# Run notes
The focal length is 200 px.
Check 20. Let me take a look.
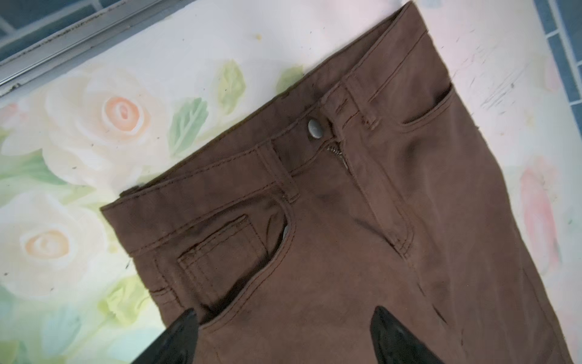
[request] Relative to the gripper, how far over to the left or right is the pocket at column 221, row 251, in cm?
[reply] left by 4.8 centimetres
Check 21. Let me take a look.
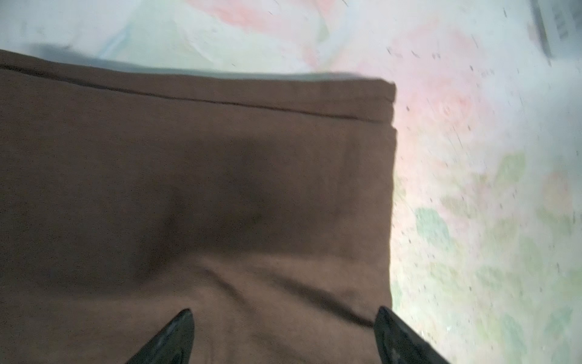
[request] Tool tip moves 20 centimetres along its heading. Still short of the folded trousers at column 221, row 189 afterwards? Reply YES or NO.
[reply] NO
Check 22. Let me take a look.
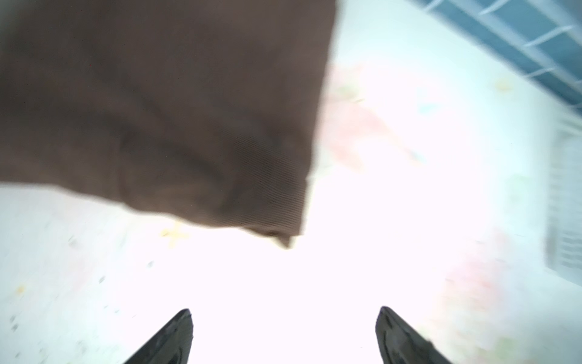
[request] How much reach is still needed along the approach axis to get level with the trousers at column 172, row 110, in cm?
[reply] 10.1 centimetres
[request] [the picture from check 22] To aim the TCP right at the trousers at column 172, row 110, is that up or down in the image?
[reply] up
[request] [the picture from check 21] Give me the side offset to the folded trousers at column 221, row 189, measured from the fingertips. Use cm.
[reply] left by 4.9 centimetres
